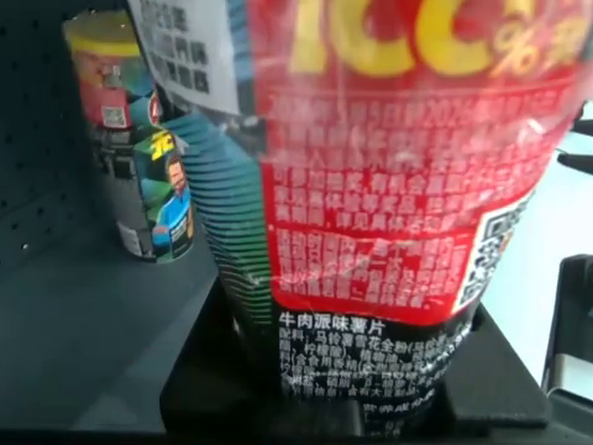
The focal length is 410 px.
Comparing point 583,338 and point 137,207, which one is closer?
point 137,207

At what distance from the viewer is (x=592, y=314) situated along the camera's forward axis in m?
0.459

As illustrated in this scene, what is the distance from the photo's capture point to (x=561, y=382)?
0.402 metres

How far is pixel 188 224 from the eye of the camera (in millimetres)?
371

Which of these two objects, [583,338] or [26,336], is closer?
[26,336]

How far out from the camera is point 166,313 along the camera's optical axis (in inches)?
12.88

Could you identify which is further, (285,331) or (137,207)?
(137,207)

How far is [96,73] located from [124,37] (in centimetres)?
3.0

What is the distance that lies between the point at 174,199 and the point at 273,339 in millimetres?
296

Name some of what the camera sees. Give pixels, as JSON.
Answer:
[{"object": "held can", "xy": [398, 186]}]

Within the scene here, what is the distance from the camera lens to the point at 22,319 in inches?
11.89

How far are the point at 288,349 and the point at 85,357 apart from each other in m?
0.277

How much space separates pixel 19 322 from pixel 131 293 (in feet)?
0.264

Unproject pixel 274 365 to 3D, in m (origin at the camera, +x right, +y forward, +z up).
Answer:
(-0.004, 0.069, -0.025)

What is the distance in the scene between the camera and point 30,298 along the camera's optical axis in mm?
316

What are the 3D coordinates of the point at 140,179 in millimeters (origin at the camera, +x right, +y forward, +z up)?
(-122, 319, 33)

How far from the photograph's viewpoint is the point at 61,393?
0.265 m

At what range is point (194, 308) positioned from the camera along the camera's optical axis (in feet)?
1.103
